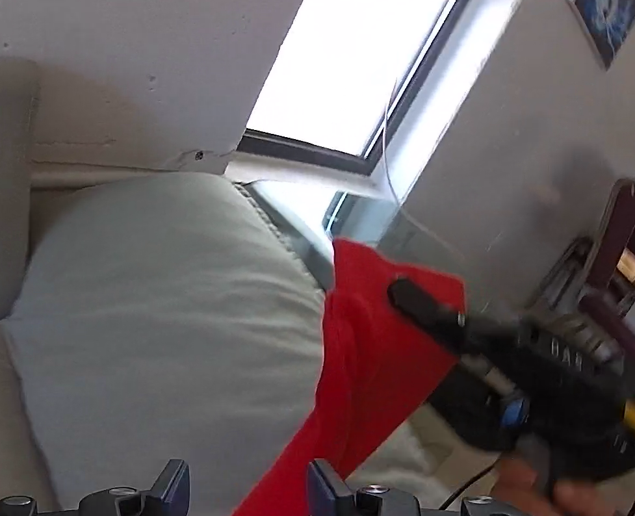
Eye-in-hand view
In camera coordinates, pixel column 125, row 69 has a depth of 58 cm.
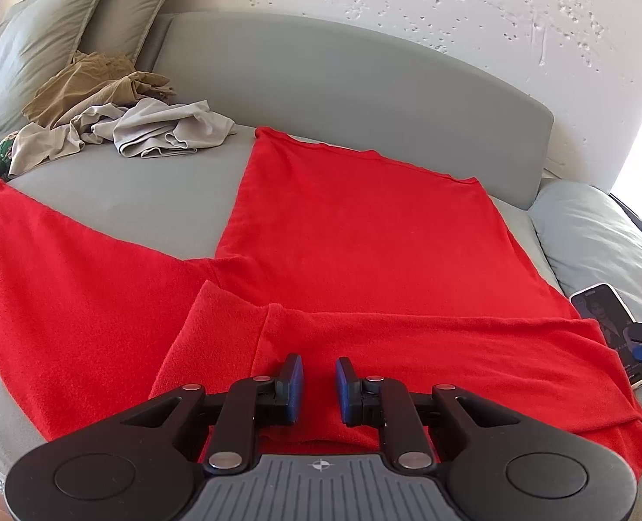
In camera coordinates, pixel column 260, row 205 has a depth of 31 cm.
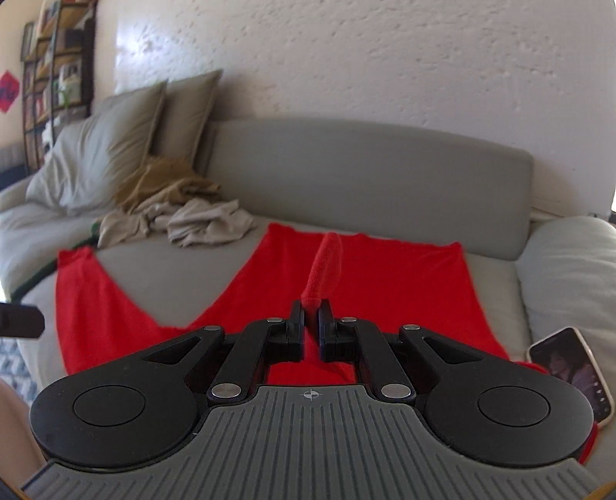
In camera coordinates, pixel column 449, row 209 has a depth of 56 cm.
